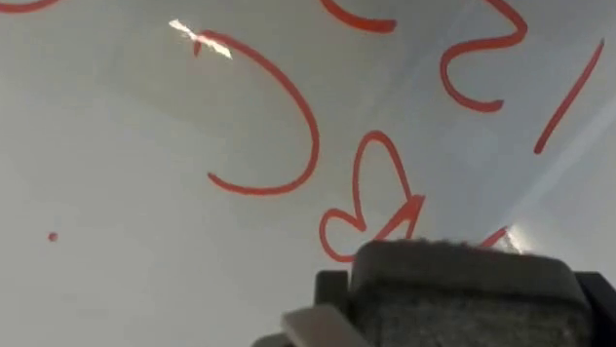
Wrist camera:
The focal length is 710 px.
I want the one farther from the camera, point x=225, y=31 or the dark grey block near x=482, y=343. Point x=225, y=31.
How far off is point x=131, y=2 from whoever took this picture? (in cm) Maybe 19.5 cm.
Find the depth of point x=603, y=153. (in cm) Approximately 25.1 cm.
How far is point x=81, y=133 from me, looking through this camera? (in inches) Roughly 8.4 in from the viewpoint.
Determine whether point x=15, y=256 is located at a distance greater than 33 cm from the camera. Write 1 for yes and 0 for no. 0
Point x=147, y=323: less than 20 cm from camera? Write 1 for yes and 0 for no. 0
